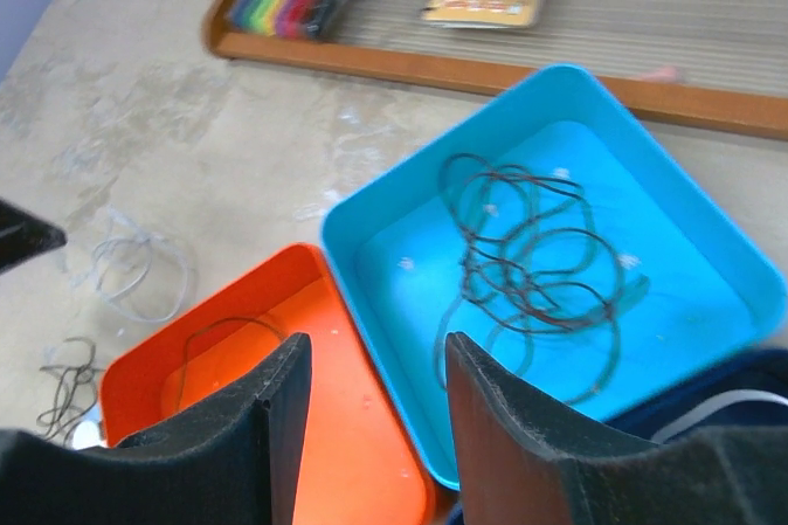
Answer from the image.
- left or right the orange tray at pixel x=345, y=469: Left
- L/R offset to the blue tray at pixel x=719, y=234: 0.168 m right
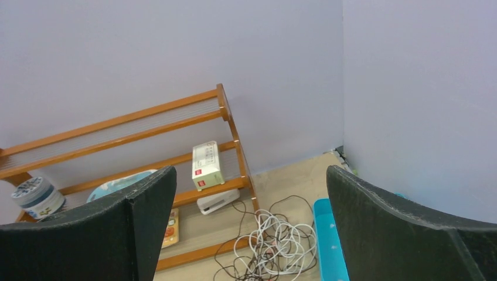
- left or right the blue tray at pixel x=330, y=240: Right
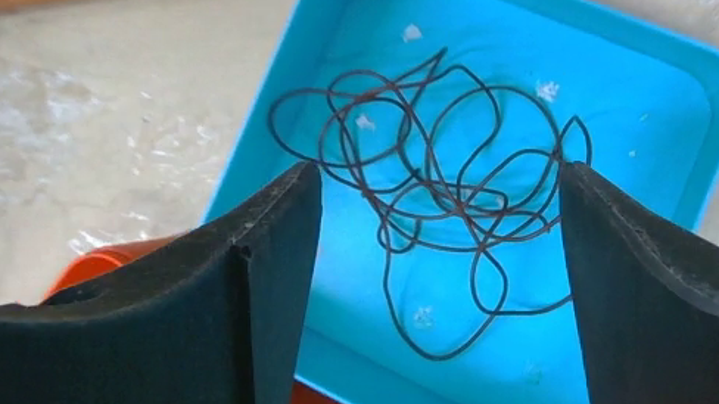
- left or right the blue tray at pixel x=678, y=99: Right
